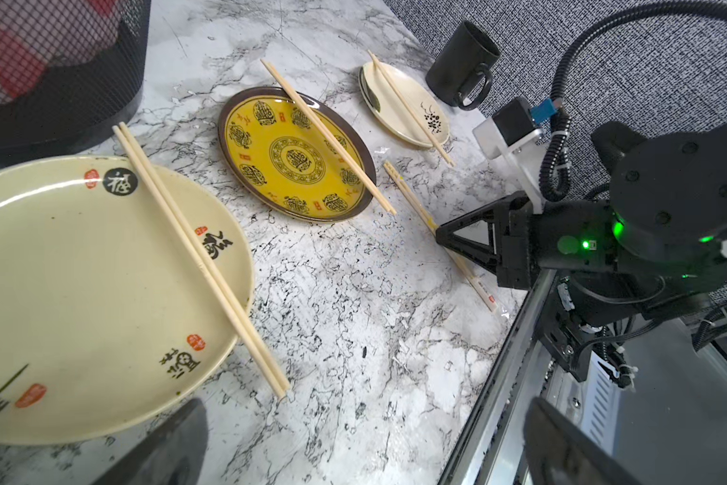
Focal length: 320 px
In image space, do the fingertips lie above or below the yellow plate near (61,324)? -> below
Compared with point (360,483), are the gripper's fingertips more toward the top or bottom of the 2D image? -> top
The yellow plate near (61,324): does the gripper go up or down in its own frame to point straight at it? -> down
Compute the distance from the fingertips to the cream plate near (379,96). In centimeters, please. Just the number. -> 40.5
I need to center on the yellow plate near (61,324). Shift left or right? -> left
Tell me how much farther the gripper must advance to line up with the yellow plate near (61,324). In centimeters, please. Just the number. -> 6.0
